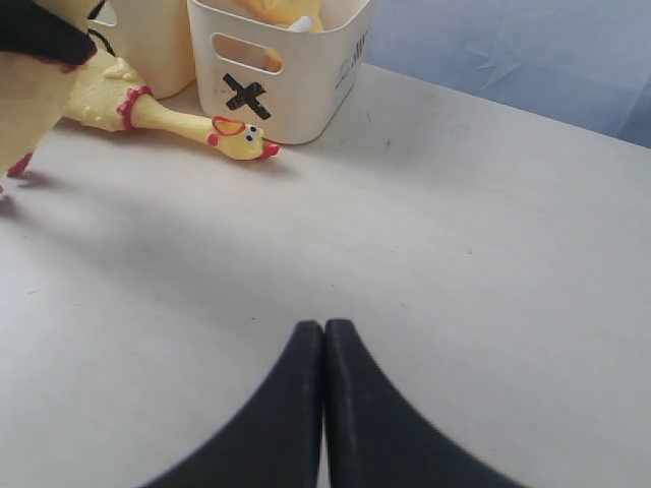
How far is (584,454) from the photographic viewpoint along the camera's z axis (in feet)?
1.197

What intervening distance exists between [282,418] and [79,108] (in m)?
0.541

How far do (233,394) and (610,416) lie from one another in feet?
0.945

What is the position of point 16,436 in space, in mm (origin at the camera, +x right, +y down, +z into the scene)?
(-199, 139, 327)

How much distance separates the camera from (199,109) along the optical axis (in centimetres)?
61.1

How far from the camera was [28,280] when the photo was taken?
413 millimetres

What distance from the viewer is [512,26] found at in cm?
74.5

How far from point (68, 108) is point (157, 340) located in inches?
11.52

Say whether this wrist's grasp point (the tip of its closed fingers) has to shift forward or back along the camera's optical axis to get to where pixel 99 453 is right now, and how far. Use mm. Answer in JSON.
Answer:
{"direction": "forward", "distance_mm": 206}

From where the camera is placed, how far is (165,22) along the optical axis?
1.793 feet

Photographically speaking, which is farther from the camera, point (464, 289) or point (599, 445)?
point (464, 289)

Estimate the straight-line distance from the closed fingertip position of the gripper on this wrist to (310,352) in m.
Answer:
0.023

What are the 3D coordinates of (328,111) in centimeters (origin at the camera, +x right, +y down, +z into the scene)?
(0.5, -13.0, 58.5)

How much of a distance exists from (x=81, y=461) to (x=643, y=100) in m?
0.809

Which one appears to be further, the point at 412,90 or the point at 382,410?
the point at 412,90

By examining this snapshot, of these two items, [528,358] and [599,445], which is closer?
[599,445]

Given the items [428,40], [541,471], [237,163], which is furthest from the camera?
[428,40]

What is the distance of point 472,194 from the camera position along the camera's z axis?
22.12 inches

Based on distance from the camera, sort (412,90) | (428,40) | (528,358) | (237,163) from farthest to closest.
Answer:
(428,40) → (412,90) → (237,163) → (528,358)

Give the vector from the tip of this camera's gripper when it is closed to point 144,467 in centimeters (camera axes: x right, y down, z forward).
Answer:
(-11.4, 12.5, 20.3)

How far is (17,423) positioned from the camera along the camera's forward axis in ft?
1.094

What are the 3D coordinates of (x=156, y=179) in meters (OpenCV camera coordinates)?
(-0.172, -0.044, 0.517)

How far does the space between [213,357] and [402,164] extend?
1.044 feet

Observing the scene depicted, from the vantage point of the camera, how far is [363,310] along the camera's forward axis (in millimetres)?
430

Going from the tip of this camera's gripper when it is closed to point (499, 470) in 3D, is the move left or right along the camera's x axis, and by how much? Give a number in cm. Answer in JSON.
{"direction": "right", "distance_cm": 12.2}

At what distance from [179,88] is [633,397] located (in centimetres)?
56.8

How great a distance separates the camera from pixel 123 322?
1.296 ft
